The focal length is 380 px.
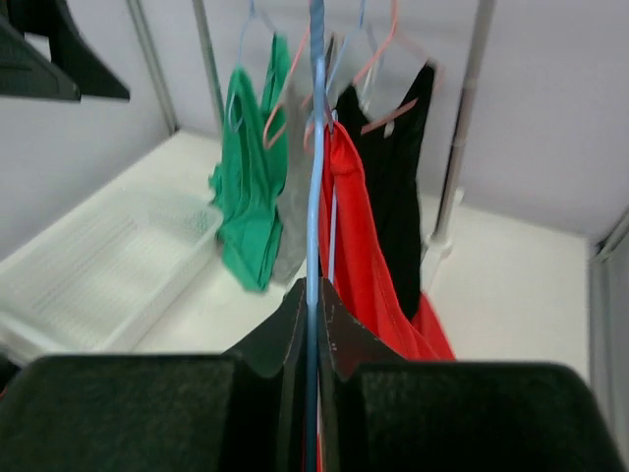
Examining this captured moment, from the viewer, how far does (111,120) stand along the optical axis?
1003 mm

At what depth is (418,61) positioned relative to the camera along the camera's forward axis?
29.91 inches

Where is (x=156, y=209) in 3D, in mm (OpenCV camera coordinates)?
(-337, -66, 809)

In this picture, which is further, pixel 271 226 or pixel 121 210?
pixel 121 210

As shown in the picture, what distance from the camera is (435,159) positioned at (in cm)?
88.2

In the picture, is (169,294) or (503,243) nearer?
(169,294)

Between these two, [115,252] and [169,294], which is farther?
[115,252]

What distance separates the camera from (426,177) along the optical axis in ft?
3.029

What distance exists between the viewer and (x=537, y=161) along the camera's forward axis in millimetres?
785

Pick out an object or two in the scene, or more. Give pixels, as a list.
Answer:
- blue hanger (314, 147)

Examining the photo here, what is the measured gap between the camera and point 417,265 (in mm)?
731

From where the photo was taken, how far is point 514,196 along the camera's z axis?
33.73 inches

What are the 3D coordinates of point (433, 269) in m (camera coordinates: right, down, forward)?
(0.229, 0.056, 0.741)

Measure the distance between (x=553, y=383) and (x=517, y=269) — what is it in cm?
81.7

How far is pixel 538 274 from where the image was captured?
74.5 centimetres

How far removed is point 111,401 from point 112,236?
86.1 centimetres

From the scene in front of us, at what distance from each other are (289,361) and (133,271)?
78.5cm

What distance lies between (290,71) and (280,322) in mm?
748
